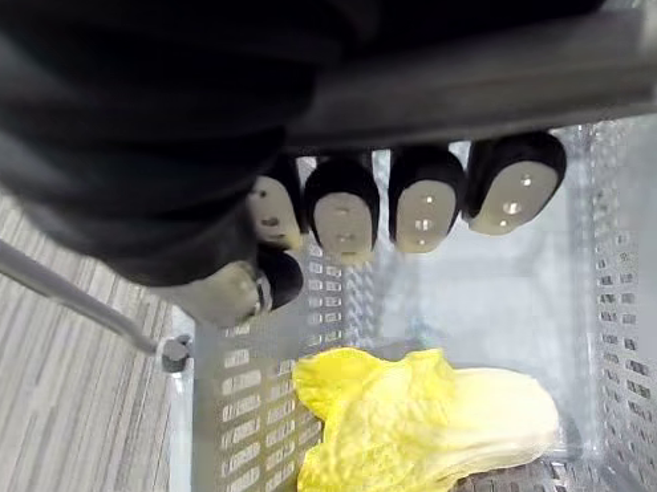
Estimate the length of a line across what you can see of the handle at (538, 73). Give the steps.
True span ≈ 1.5 cm
Endpoints: (533, 30), (545, 126)
Span in pixels = √((545 − 533)² + (126 − 30)²) = 97 px
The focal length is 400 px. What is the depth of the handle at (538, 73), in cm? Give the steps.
Distance = focal length × true span ÷ span in pixels = 400 × 1.5 ÷ 97 = 6.2 cm
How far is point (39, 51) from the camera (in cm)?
4.1
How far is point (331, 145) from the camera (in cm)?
7.3
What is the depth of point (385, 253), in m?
0.369
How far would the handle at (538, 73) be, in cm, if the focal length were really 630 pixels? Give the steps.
Distance = focal length × true span ÷ span in pixels = 630 × 1.5 ÷ 97 = 9.7 cm
